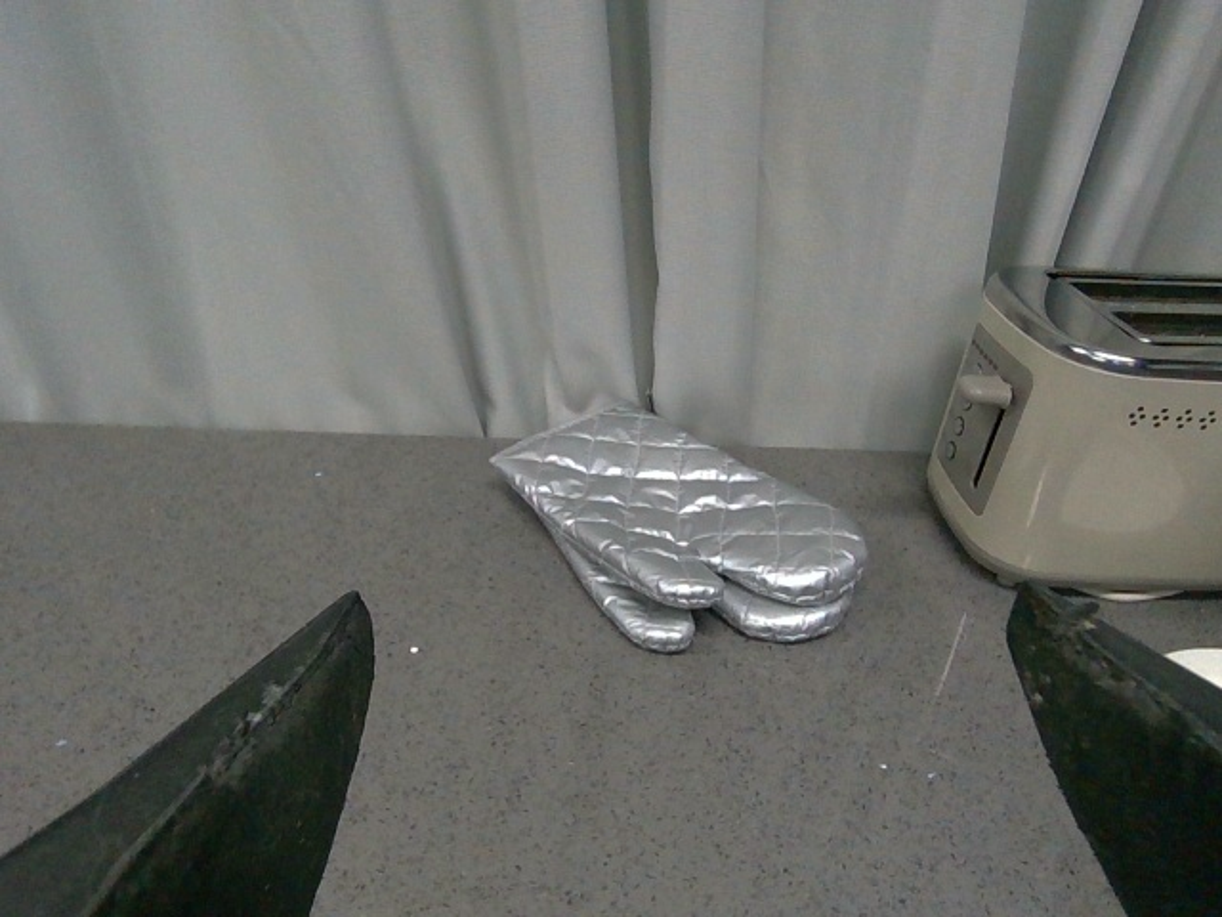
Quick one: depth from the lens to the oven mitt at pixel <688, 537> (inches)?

20.8 in.

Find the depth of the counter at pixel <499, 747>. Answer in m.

0.416 m.

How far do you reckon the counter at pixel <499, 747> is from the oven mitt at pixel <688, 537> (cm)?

19.2 cm.

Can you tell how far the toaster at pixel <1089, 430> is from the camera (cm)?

45.5 cm.

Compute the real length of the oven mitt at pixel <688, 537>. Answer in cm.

28.4 cm.

